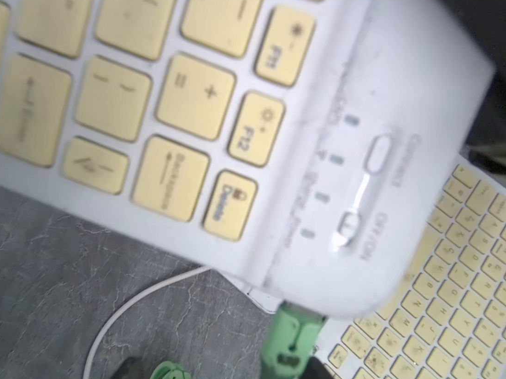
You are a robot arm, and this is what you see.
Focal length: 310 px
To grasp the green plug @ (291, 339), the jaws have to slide right.
